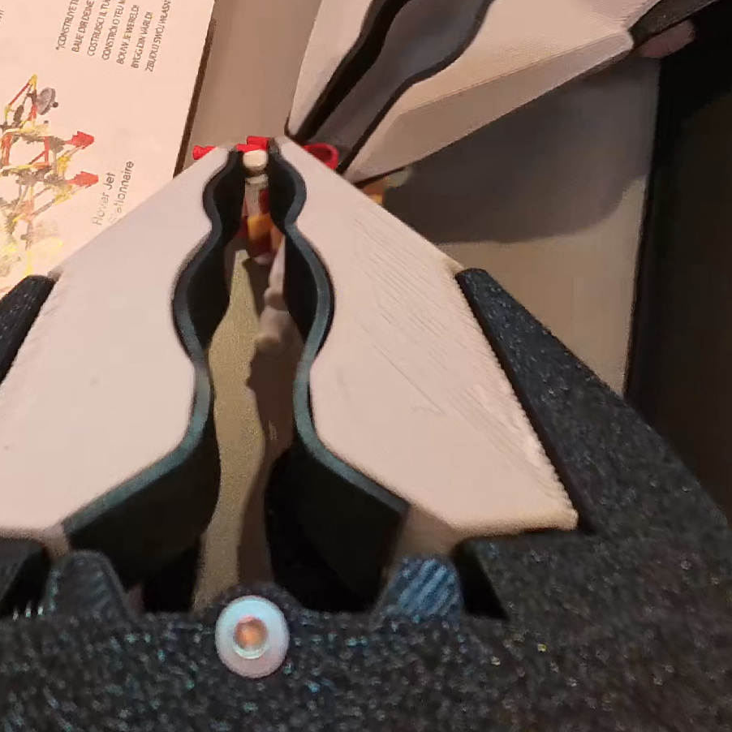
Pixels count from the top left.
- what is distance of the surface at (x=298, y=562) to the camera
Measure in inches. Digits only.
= 6.3
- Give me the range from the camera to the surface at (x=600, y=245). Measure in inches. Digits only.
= 7.7
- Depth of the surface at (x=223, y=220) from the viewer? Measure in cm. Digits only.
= 10.2
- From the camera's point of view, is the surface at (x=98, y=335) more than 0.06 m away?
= Yep.
